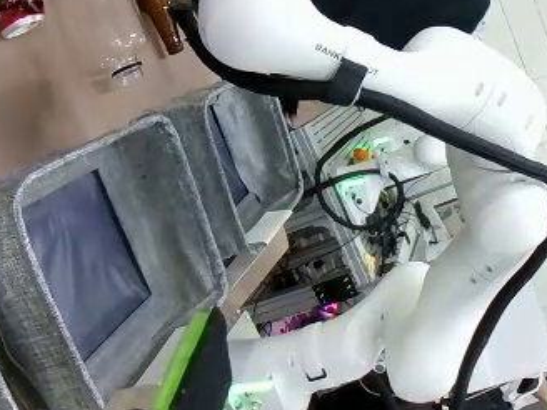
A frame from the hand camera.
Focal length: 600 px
Next, the distance between the surface at (x=120, y=164) and the surface at (x=281, y=167). Report lengths in inches. Roughly is fine. Roughly 16 inches.
Next, the distance between the surface at (x=0, y=250) and the surface at (x=52, y=327). Report lengths in inches. Roughly is fine. Roughly 3 inches.
Next, the distance between the surface at (x=14, y=295) and the surface at (x=184, y=272). Report lengths in inches. Roughly is fine. Roughly 12 inches.
How far back from the lens is the surface at (x=281, y=167)? Report lengths in inches. Roughly is fine. Roughly 41 inches.
Between the surface at (x=2, y=349) and the surface at (x=120, y=164), which is nearer the lens? The surface at (x=2, y=349).
The surface at (x=14, y=295) vs the surface at (x=184, y=272): is the first one farther from the camera? No.
Could you estimate how far the surface at (x=0, y=250) is from the camera? Report lengths in inches. Roughly is fine. Roughly 17 inches.
